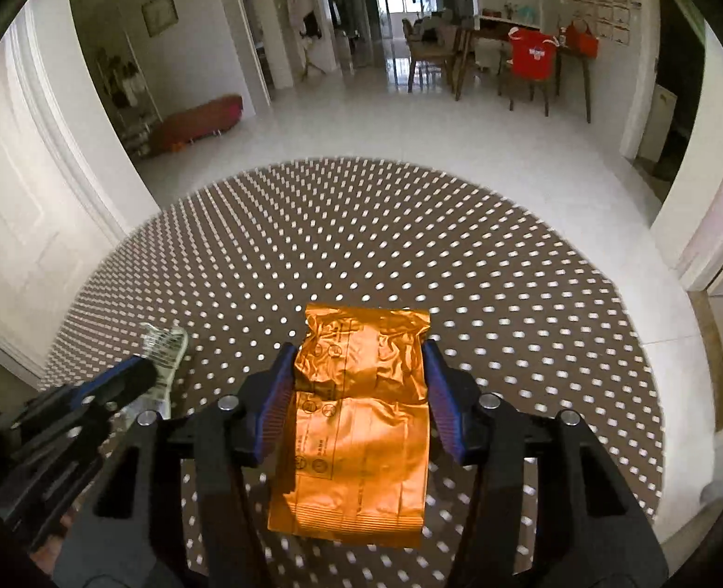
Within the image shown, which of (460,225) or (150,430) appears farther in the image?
(460,225)

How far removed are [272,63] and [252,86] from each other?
3.509ft

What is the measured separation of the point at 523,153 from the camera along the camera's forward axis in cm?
149.9

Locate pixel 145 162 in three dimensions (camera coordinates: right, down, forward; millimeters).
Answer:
(-2764, -1622, 2596)

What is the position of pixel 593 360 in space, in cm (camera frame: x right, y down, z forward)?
(13.5, 4.1, 12.4)

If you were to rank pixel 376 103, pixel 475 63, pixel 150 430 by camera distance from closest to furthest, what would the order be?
pixel 150 430
pixel 376 103
pixel 475 63

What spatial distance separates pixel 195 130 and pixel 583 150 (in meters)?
3.70

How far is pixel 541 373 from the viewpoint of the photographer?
0.419ft

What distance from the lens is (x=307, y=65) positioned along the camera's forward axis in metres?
3.21

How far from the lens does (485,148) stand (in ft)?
5.11

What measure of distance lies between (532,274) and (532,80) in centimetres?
309.0

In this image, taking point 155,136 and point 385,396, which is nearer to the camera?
point 385,396

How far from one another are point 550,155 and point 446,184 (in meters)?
1.94

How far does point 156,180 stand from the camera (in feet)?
6.95

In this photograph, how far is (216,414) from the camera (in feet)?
0.22

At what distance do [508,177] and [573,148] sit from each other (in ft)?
3.04

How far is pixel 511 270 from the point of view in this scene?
0.539 ft

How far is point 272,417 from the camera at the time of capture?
78mm

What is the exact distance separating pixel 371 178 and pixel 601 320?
0.692ft

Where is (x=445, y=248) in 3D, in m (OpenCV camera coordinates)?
(0.055, -0.029, 0.180)

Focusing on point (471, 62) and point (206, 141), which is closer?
point (206, 141)

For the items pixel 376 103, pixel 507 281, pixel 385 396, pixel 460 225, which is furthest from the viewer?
pixel 376 103

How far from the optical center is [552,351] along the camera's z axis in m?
0.13
